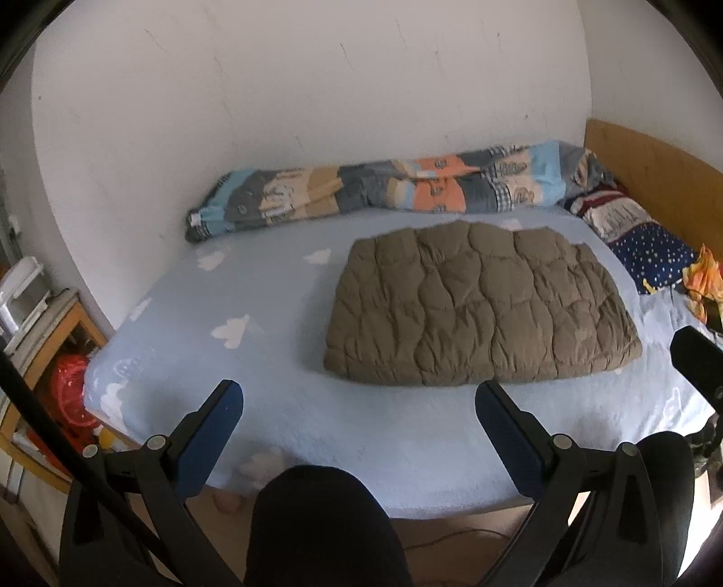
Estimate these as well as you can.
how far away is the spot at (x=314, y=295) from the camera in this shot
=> It's about 23.8in away.
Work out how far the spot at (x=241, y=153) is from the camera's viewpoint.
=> Somewhere near 49.8in.
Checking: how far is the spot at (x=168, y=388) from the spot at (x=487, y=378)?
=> 21.7in
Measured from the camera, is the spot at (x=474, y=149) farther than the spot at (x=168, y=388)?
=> yep
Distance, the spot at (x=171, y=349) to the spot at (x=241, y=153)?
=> Around 47.5in.
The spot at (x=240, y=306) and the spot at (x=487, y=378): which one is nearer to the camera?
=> the spot at (x=487, y=378)
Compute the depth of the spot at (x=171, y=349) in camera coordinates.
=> About 20.1in.
